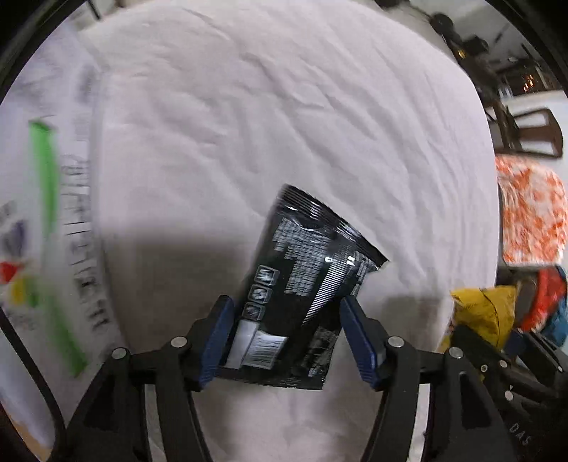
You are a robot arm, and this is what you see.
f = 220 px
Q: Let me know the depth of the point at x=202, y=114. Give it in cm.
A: I'd estimate 10.7 centimeters.
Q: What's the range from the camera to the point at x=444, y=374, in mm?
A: It's roughly 51 millimeters from the lens.
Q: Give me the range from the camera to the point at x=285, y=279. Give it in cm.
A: It's about 11.6 centimeters away.
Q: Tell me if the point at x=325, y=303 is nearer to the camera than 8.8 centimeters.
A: No
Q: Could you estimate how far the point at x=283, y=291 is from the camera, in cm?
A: That's 11.6 centimeters.
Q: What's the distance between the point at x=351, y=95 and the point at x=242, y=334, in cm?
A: Somewhere around 17.4 centimeters.
